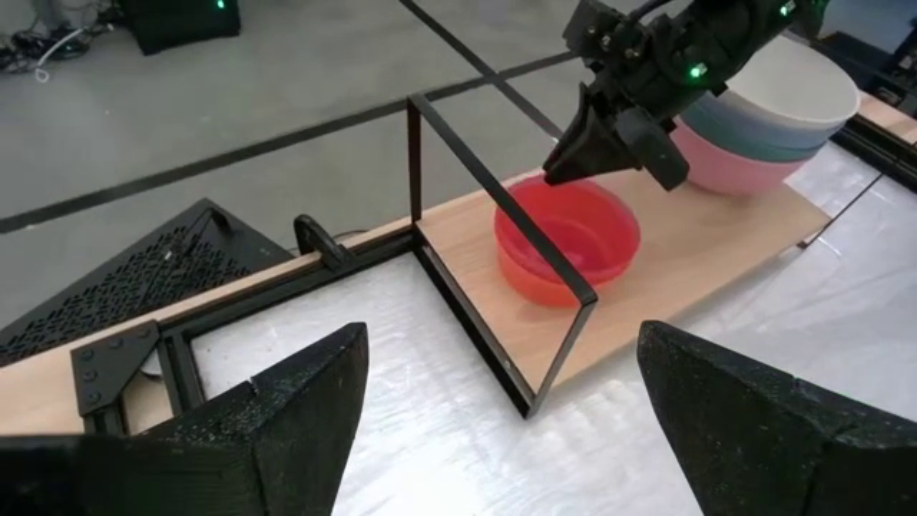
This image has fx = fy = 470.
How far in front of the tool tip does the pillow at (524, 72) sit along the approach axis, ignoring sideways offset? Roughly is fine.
I don't see the pillow anywhere in the frame.
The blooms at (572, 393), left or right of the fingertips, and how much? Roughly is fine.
This photo doesn't show any blooms.
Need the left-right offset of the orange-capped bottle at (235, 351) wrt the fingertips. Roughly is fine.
There isn't an orange-capped bottle in this view.
